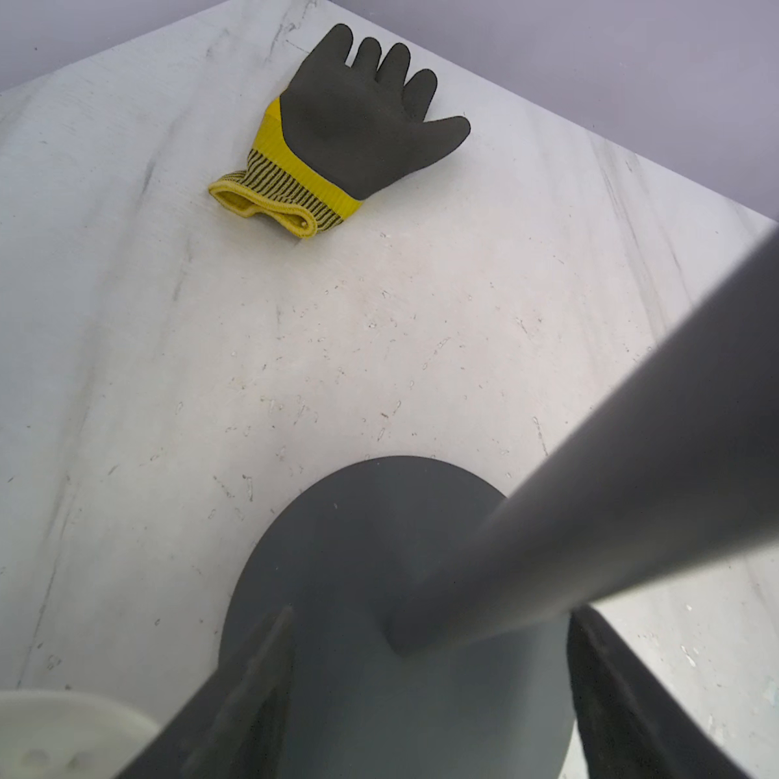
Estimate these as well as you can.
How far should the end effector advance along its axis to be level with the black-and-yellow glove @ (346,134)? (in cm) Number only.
27.4
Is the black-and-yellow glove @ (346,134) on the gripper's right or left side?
left
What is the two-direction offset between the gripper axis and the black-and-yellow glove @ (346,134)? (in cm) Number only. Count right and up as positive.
[-6.2, 9.5]
